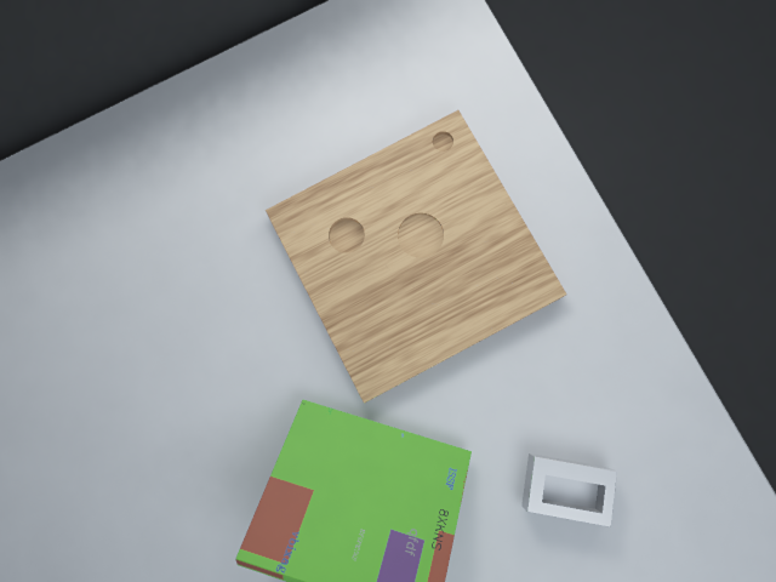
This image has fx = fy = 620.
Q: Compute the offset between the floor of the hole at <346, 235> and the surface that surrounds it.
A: 0.8 centimetres
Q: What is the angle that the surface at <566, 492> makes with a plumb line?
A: 90°
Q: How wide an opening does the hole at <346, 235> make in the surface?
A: 3.2 centimetres
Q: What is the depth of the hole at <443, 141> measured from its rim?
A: 0.6 centimetres
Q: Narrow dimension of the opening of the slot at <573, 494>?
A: 2.2 centimetres
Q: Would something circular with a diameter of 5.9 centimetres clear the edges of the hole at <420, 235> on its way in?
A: no
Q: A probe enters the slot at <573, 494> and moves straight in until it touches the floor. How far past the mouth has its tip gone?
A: 2.0 centimetres
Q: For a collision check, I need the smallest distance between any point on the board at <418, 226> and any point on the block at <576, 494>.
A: 10.2 centimetres
